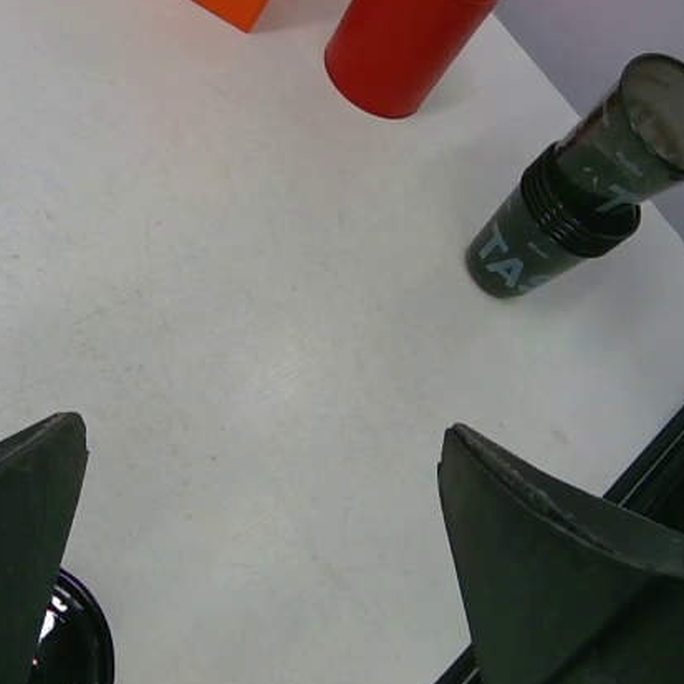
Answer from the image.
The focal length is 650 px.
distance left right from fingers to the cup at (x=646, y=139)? right 228 mm
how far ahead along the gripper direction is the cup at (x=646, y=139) ~282 mm
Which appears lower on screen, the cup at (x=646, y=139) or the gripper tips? the gripper tips
